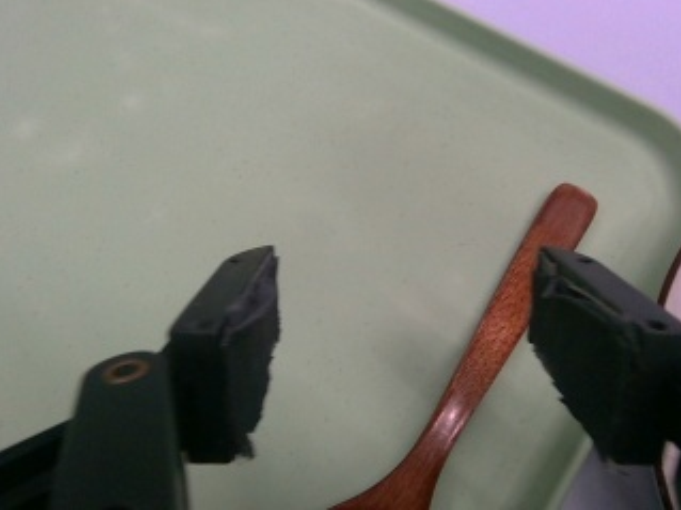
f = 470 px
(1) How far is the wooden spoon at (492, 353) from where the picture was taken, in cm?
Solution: around 13.4 centimetres
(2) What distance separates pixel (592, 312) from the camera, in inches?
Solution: around 3.0 inches
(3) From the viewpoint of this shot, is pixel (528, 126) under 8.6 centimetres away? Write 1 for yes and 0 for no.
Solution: 0
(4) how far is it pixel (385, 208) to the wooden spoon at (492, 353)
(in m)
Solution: around 0.062 metres
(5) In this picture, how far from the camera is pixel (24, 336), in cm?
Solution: around 15.6 centimetres
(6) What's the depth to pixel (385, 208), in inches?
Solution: around 6.5 inches
